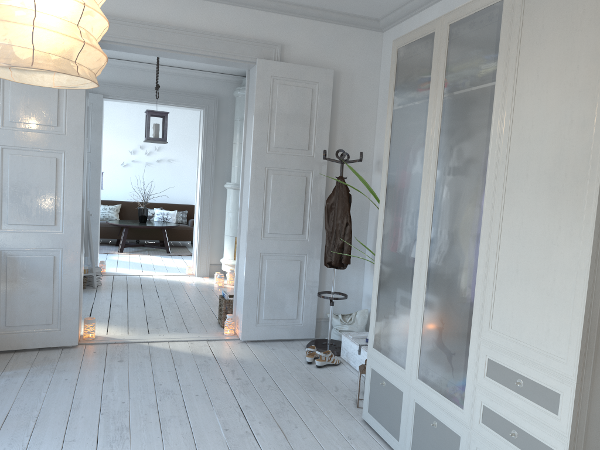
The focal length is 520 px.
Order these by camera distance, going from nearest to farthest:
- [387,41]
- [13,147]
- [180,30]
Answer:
[13,147] → [180,30] → [387,41]

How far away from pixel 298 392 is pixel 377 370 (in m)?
0.72

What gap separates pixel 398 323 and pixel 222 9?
3.21m

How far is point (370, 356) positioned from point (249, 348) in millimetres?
1511

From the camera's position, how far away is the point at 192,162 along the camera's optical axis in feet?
36.2

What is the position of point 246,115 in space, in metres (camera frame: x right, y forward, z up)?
(-0.47, 4.55, 1.05)

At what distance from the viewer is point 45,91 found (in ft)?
12.1

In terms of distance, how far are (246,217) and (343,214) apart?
83 centimetres

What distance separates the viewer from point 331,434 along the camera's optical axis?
2.85 m

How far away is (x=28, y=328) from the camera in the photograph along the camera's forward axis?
381 centimetres

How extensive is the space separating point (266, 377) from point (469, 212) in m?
2.10

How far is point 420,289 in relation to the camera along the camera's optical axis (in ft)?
8.25

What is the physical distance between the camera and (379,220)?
2945mm

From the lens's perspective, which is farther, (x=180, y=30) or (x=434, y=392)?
(x=180, y=30)

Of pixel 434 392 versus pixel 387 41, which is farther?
pixel 387 41

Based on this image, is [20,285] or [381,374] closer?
[381,374]

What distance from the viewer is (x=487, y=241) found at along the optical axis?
6.77ft

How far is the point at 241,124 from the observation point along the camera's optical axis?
687 centimetres

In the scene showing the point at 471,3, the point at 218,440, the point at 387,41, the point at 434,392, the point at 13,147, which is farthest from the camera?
the point at 387,41

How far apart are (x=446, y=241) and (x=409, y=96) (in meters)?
1.81

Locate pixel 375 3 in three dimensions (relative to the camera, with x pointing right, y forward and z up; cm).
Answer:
(60, 410, 182)

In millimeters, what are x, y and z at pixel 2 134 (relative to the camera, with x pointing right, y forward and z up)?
(-2061, 3601, 694)

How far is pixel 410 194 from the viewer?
16.8ft
